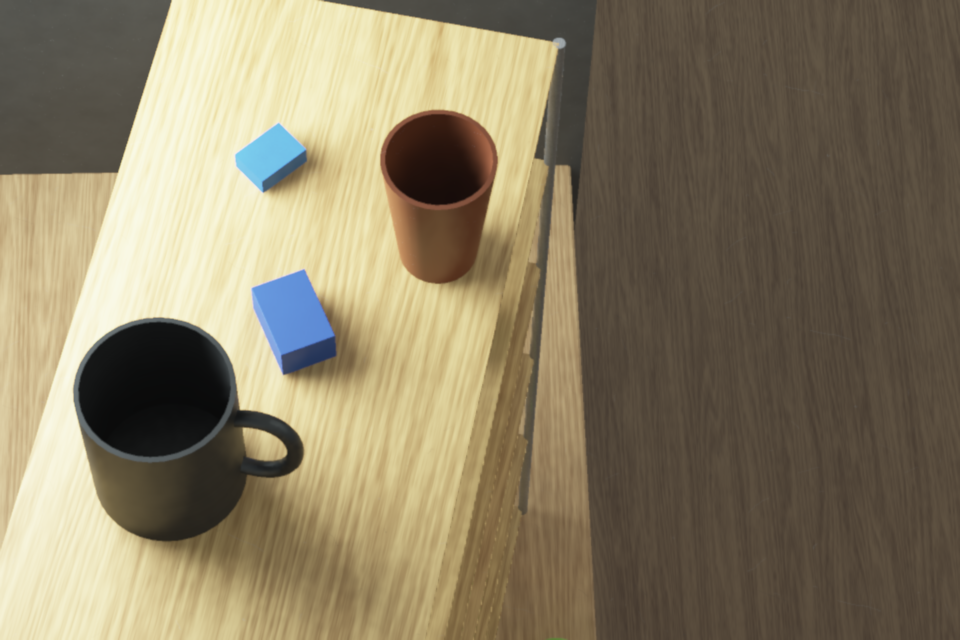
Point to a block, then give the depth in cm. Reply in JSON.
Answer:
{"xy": [293, 322], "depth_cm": 156.8}

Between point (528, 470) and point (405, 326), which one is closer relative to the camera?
point (405, 326)

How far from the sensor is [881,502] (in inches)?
132.75

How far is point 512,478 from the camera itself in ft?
7.132

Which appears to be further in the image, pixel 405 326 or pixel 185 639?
pixel 405 326

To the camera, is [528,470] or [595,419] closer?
[528,470]

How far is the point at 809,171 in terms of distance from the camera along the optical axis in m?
3.605

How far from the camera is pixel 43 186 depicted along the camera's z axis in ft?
8.104

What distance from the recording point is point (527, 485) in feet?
7.445

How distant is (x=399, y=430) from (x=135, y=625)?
0.628 feet

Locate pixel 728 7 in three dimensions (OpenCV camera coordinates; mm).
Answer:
(346, -435, 3731)

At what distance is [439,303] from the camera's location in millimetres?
1605

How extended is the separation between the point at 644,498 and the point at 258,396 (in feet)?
6.021

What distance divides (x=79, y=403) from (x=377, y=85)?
1.086 ft

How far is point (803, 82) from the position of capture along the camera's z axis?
3673mm

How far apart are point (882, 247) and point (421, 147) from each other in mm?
2060

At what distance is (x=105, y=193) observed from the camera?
246.8 cm

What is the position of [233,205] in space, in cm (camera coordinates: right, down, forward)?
(-15.0, -7.0, 163.5)
